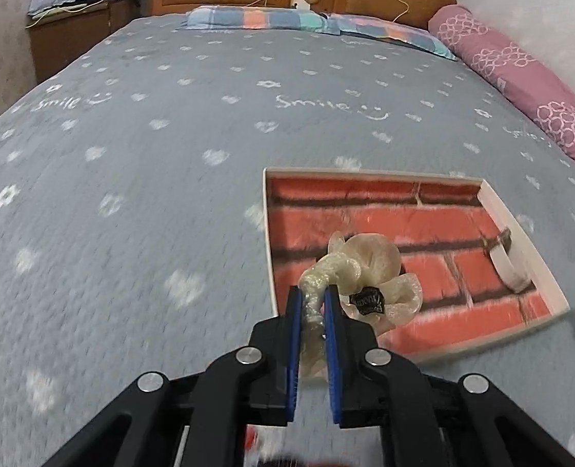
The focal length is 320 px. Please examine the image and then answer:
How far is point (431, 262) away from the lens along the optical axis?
0.330 m

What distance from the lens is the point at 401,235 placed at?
356mm

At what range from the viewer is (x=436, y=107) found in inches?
27.20

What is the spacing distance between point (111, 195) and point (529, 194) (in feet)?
2.214

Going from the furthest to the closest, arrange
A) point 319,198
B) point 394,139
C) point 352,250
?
point 394,139 → point 319,198 → point 352,250

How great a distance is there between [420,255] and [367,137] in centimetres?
26.4

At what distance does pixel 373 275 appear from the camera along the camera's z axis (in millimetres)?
141

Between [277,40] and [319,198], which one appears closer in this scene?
[319,198]

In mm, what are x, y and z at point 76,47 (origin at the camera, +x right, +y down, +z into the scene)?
(-1164, -966, 1199)

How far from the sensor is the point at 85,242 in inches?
11.93

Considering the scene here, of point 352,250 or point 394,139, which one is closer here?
point 352,250

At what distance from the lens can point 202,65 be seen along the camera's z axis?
0.741 m

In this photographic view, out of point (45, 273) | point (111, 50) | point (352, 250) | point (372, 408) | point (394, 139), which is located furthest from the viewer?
point (111, 50)

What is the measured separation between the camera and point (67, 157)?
1.335 ft

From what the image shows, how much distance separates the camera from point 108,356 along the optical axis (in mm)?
225

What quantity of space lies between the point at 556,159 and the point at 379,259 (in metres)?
0.830

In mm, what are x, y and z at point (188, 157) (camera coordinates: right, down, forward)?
(-143, -107, 430)

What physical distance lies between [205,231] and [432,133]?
1.609ft

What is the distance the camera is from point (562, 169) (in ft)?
1.842

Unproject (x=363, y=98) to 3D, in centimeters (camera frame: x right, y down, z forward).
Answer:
(17.0, -30.5, 65.6)

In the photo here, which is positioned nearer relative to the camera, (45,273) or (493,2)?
(45,273)

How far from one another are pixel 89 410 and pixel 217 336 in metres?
0.134

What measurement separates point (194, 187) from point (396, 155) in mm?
319
